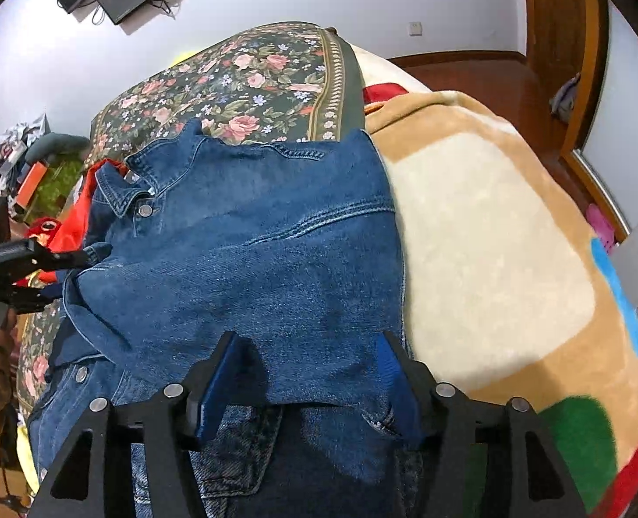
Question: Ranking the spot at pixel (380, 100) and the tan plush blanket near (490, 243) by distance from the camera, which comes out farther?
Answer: The spot at pixel (380, 100)

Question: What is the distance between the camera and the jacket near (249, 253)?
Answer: ~13.9 centimeters

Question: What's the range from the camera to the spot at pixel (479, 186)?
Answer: ~17.0 centimeters

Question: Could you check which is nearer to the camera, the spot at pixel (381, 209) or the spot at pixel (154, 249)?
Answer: The spot at pixel (381, 209)

